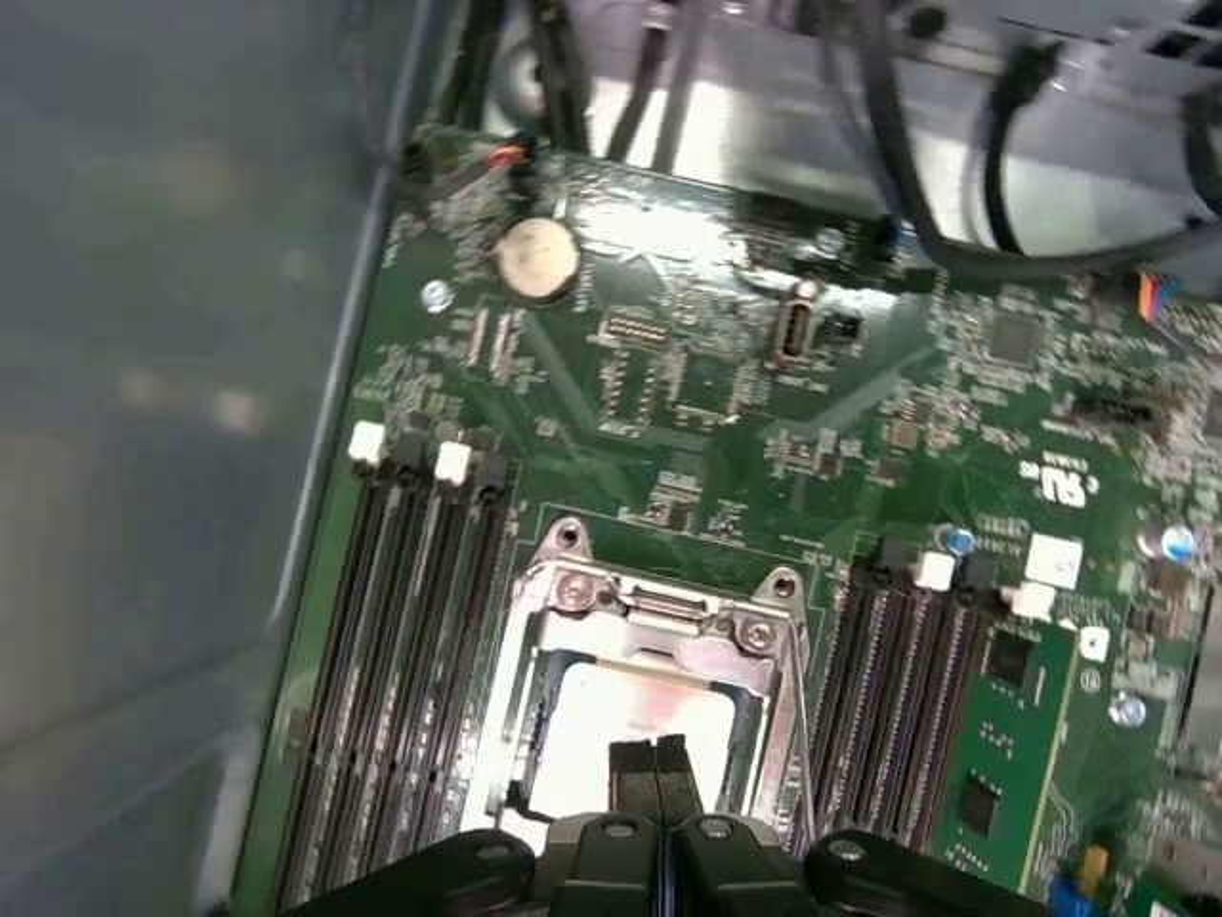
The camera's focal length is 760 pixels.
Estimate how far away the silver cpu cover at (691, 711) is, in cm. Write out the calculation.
Actual span: about 7.8 cm
Edge pixels: (497, 668), (803, 736)
Span in pixels = sqrt((803 - 497)^2 + (736 - 668)^2) = 313 px
Depth = focal length * actual span / span in pixels = 760 * 7.8 / 313 = 18.9 cm
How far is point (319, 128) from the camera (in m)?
0.151
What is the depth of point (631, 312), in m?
0.193
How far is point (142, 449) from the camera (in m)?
0.118
